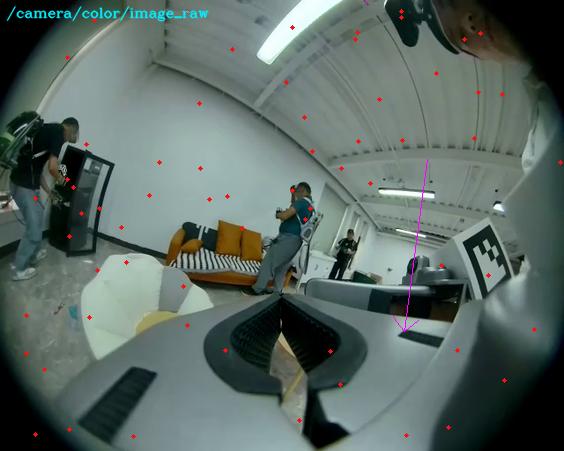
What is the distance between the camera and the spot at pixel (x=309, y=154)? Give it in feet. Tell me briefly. That's 8.6 feet.
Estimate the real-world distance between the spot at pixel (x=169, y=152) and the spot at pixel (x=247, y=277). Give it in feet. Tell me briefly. Best guess: 6.6 feet.
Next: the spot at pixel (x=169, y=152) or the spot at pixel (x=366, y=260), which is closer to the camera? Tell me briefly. It looks like the spot at pixel (x=169, y=152) is nearer.
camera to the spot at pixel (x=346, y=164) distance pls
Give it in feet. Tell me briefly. I'd say 7.6 feet.
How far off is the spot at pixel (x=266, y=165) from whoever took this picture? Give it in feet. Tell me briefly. I'd estimate 7.1 feet.
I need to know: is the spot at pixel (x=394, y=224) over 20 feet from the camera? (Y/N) N.
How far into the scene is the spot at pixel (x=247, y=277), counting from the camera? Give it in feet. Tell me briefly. Roughly 5.2 feet.
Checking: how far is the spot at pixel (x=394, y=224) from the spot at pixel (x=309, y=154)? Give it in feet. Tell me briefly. It's about 13.6 feet.
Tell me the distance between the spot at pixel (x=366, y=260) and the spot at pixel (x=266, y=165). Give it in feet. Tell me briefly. Around 18.2 feet, point to point.
